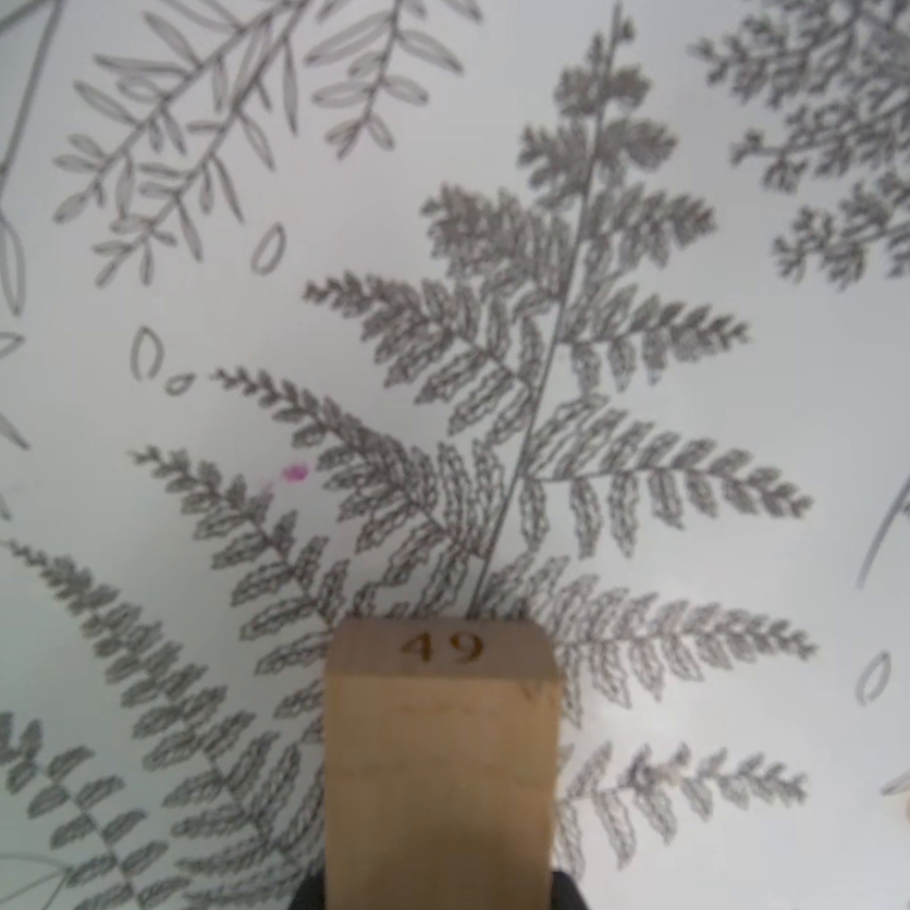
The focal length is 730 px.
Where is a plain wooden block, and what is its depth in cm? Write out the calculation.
Position in the image: (466, 858)
Edges: (326, 884), (549, 888)
Size in pixels = √((549 - 326)² + (888 - 884)²) = 223 px
Real size ≈ 2.5 cm
Distance from the camera = focal length × real size / size in pixels = 730 × 2.5 / 223 = 8.2 cm
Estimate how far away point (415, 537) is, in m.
0.09
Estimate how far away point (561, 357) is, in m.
0.08
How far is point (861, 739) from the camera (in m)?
0.10
